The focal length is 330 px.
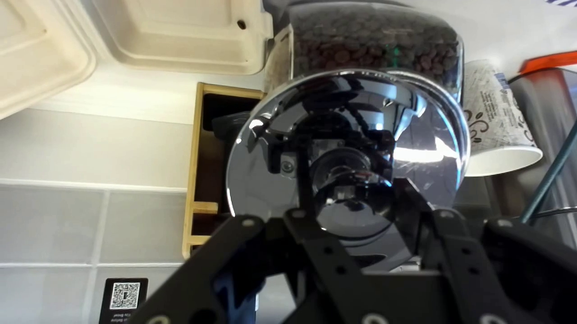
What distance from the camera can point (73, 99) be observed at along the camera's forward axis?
1.380 feet

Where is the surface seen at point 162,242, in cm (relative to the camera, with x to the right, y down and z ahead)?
(-17.3, 10.6, 44.3)

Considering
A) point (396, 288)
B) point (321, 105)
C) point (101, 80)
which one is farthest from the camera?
point (101, 80)

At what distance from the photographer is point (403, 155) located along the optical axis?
0.673ft

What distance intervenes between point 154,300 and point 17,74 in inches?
12.82

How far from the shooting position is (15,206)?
418mm

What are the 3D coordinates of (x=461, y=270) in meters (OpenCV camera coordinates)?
(0.045, 0.029, 0.088)

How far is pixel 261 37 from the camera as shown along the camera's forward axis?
0.929 ft

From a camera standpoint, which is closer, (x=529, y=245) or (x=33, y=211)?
(x=529, y=245)

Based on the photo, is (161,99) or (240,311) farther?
(161,99)

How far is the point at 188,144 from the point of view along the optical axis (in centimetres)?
47.4

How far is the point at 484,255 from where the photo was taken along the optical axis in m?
0.10

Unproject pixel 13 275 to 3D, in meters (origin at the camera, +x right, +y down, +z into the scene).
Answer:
(-0.335, 0.136, 0.400)

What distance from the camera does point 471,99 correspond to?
34.9 centimetres

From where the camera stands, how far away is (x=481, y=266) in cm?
9.0

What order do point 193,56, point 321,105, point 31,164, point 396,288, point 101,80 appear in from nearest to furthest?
point 396,288, point 321,105, point 193,56, point 101,80, point 31,164

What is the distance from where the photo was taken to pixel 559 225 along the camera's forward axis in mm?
337

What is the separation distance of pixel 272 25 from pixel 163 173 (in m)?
0.27

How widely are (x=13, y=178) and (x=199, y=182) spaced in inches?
9.49

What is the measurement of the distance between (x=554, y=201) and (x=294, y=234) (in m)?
0.36

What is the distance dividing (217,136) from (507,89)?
0.34 metres

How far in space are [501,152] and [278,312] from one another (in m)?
0.33

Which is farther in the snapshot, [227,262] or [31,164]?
[31,164]
